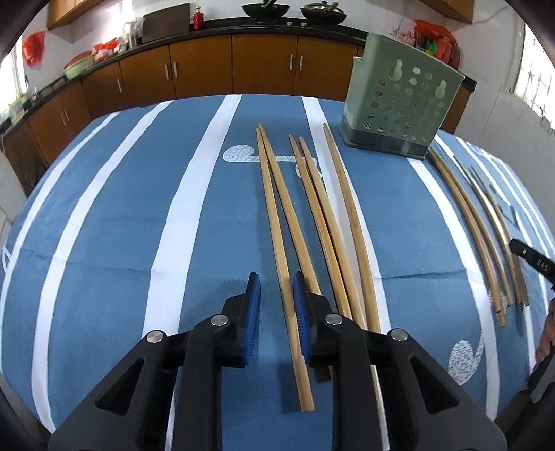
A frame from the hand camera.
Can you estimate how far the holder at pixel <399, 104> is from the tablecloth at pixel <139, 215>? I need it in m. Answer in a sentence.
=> distance from the tablecloth at pixel <139, 215> to the holder at pixel <399, 104> is roughly 0.286 m
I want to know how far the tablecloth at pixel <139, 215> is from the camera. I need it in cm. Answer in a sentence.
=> From where the picture was taken, the tablecloth at pixel <139, 215> is about 15.5 cm away.
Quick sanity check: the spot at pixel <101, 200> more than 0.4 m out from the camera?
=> no
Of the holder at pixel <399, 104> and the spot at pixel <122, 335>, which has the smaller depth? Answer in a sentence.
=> For the holder at pixel <399, 104> versus the spot at pixel <122, 335>, closer to the camera is the spot at pixel <122, 335>.
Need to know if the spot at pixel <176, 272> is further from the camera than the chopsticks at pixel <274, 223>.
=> no
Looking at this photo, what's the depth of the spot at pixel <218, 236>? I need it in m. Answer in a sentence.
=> The camera sees the spot at pixel <218, 236> at a depth of 0.149 m.
